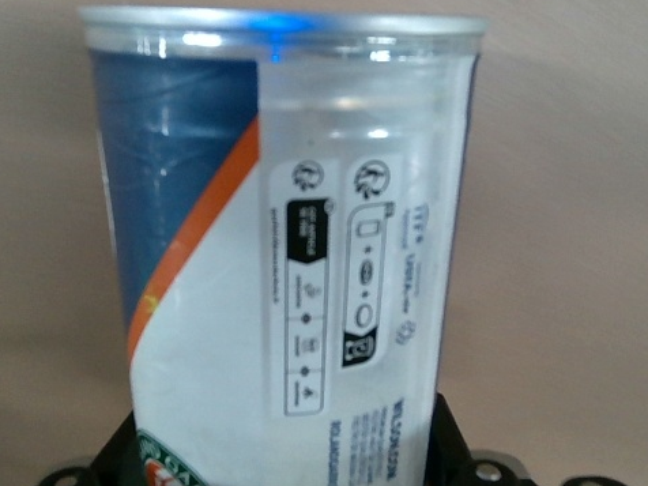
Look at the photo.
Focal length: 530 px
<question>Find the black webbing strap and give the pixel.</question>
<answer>I don't see the black webbing strap anywhere in the frame.</answer>
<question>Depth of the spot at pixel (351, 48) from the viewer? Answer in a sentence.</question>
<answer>Measured from the camera, the spot at pixel (351, 48) is 0.080 m away.</answer>
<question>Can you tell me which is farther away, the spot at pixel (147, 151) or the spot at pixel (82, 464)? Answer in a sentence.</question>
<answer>For the spot at pixel (147, 151) versus the spot at pixel (82, 464), the deeper object is the spot at pixel (82, 464).</answer>
